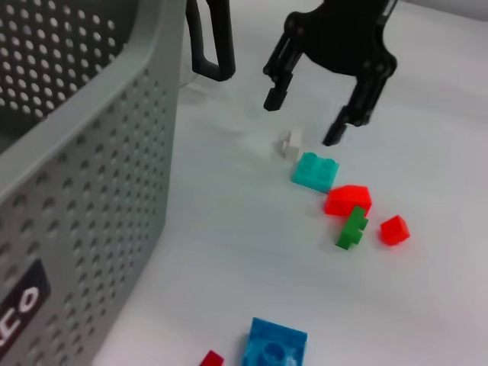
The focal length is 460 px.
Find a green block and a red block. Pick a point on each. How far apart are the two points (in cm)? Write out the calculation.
Green block: at (351, 234), depth ≈ 31.4 cm
Red block: at (395, 232), depth ≈ 32.3 cm
Offset across the image ≈ 3.2 cm
Depth offset = 32.3 - 31.4 = 0.9 cm
Total distance = √(offset across the image² + depth offset²) = √(3.2² + 0.9²) = 3.3 cm
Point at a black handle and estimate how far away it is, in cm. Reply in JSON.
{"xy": [223, 72], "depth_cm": 41.4}
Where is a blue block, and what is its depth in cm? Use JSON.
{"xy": [275, 345], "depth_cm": 25.2}
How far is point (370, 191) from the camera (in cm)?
37.1
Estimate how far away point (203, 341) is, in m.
0.258
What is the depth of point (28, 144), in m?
0.122
